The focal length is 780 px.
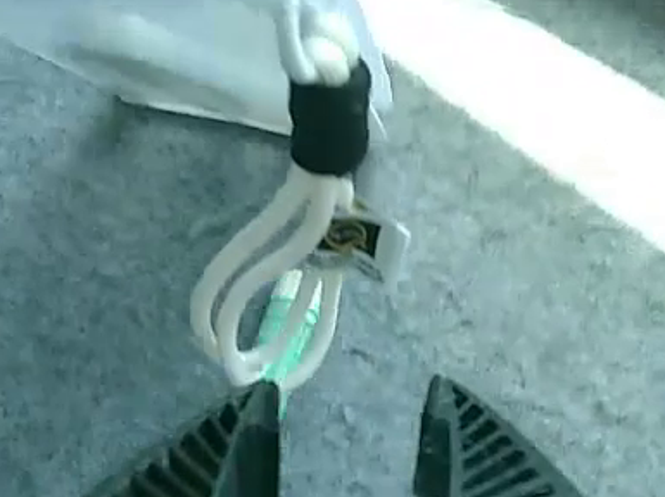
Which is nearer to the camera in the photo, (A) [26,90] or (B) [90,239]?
(B) [90,239]

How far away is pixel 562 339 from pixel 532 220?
0.05 metres

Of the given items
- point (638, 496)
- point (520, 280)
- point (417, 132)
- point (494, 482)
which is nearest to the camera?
point (494, 482)

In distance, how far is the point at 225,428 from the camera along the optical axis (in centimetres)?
11.9

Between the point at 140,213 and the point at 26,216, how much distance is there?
0.05 meters

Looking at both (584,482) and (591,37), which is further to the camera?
(591,37)

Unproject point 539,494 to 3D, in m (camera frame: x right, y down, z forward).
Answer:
(0.026, 0.031, 0.099)

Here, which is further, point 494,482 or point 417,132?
point 417,132

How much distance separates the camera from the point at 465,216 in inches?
12.69

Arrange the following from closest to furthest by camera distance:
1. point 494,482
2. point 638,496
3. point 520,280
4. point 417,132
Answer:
point 494,482
point 638,496
point 520,280
point 417,132

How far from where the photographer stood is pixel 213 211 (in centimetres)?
32.3

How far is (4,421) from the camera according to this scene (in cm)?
27.9

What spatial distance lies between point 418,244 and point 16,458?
169 millimetres

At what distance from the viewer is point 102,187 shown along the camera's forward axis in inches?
12.98

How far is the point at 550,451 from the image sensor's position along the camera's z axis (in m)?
0.27

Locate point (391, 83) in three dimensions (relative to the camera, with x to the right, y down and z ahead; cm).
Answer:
(2.7, -7.6, 35.9)

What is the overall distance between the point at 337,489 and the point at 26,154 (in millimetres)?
196

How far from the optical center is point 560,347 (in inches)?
11.53

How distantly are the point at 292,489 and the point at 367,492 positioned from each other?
2.6cm

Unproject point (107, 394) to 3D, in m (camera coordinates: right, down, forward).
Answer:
(-0.082, 0.053, 0.284)

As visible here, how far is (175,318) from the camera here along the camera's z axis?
0.981 ft

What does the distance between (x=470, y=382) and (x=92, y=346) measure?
0.14 metres

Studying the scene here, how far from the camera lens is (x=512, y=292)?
0.999 feet
